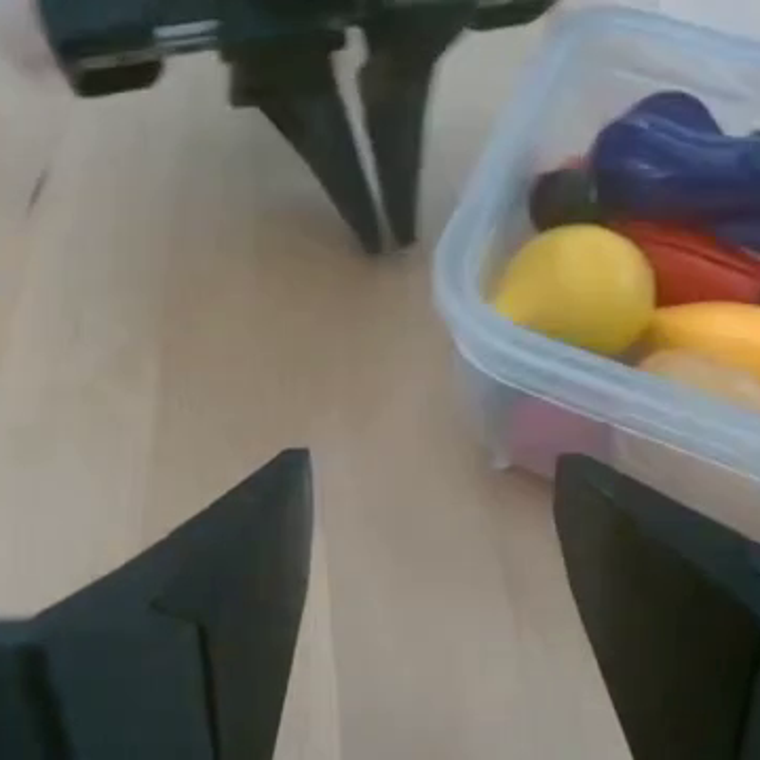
<question>For a student exercise: find the displacement, in the gripper frame, from the fingertips to the Produce seen at x=716, y=290.</question>
<answer>right 3.9 inches / up 0.2 inches / forward 4.7 inches</answer>
